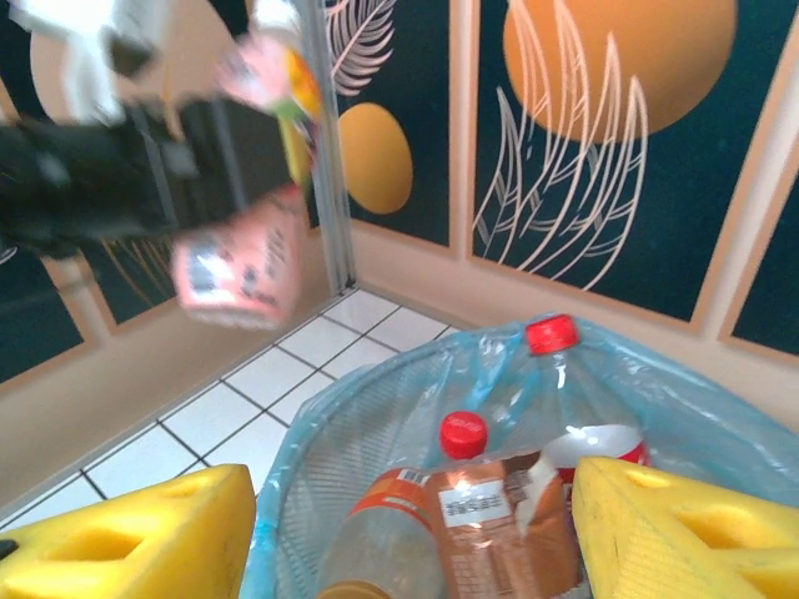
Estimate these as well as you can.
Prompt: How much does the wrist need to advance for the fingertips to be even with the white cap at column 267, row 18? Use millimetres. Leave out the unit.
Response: 280

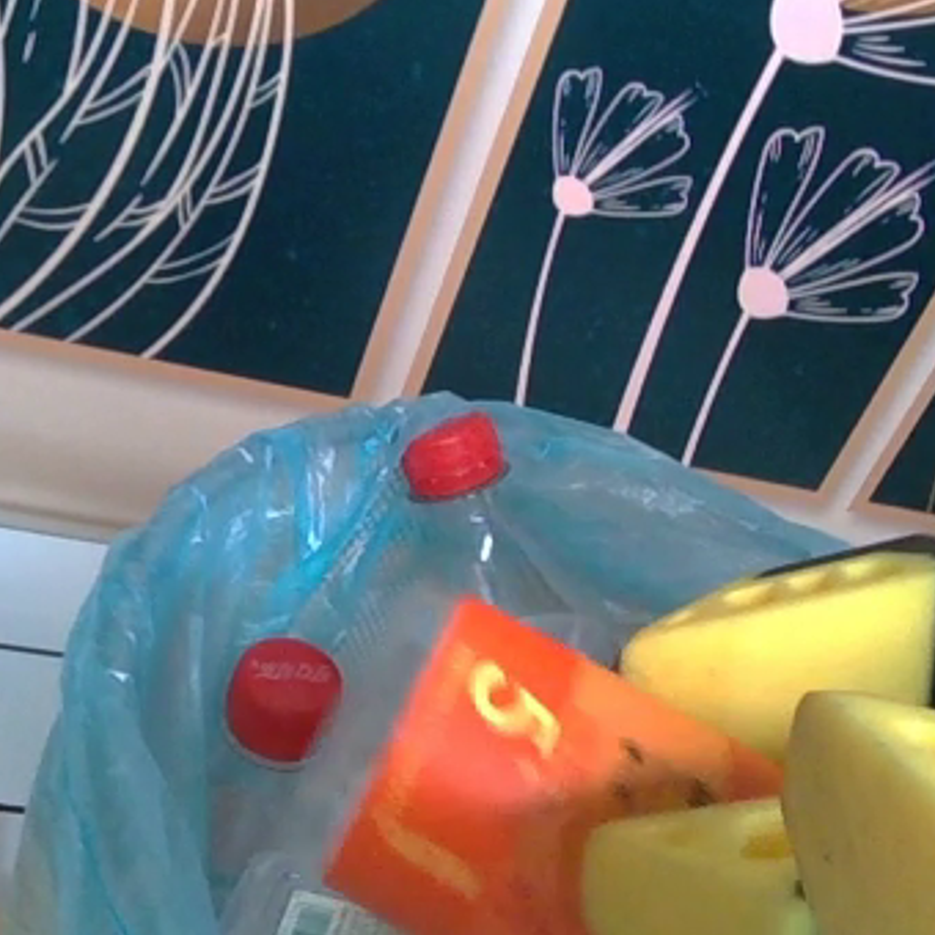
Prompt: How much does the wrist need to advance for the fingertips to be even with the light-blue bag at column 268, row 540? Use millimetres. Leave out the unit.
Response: 186

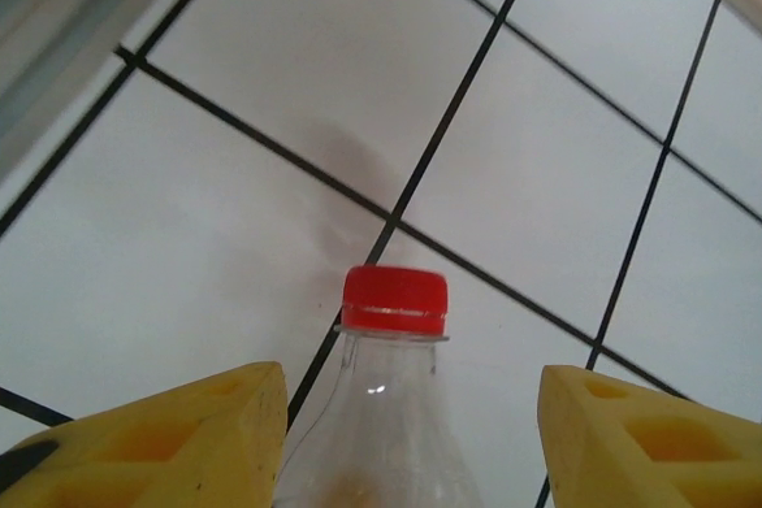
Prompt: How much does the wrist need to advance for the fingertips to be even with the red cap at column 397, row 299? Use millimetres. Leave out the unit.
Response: 43

